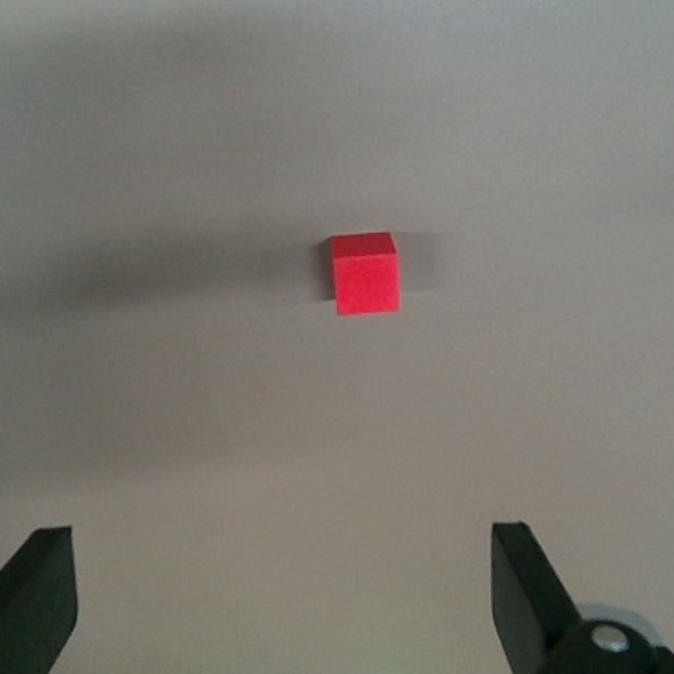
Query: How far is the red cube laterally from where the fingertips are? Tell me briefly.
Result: 3.2 cm right to line up with the red cube.
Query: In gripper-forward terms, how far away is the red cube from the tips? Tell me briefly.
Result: It's 22.4 cm.
